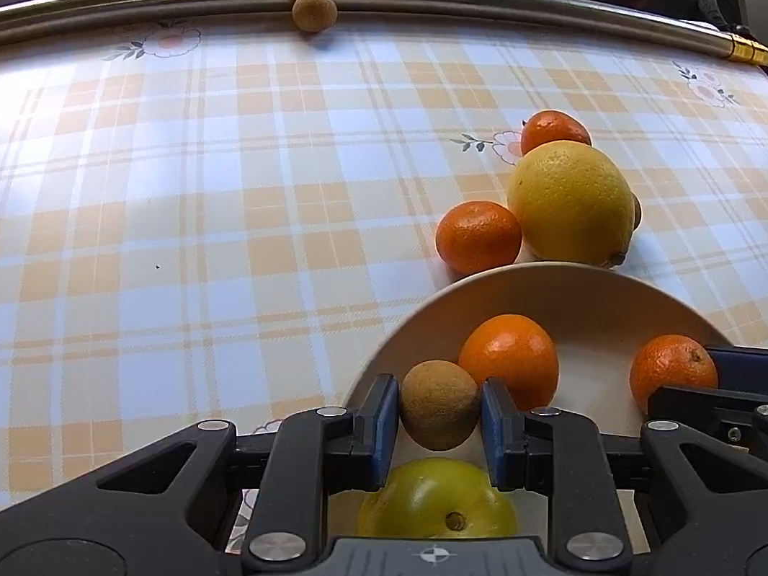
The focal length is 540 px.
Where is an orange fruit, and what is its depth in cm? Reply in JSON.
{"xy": [511, 350], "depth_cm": 17.5}
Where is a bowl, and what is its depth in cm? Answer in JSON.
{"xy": [596, 314], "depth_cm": 21.8}
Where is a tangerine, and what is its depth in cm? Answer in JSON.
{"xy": [668, 360], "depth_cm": 18.8}
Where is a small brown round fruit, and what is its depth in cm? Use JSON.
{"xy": [311, 11], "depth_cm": 31.0}
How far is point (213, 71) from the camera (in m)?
0.282
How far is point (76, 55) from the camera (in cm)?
26.7
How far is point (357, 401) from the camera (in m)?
0.160
